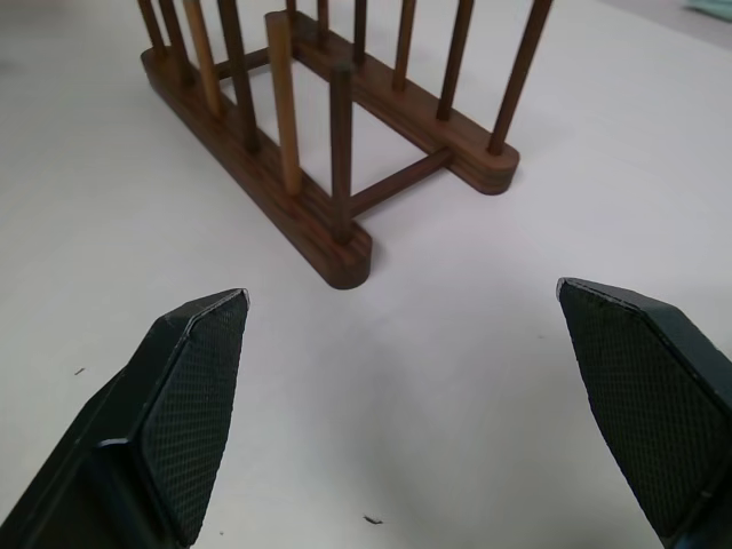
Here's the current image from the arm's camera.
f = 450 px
1. Measure the straight-line distance from point (x=388, y=431) to point (x=381, y=225). Answer in m. Number only.
0.102
2. Which has the larger depth value, point (x=293, y=229) or point (x=209, y=178)?
point (x=209, y=178)
3. What depth would a depth sensor at the camera report for point (x=469, y=353) in m? Number only.
0.179
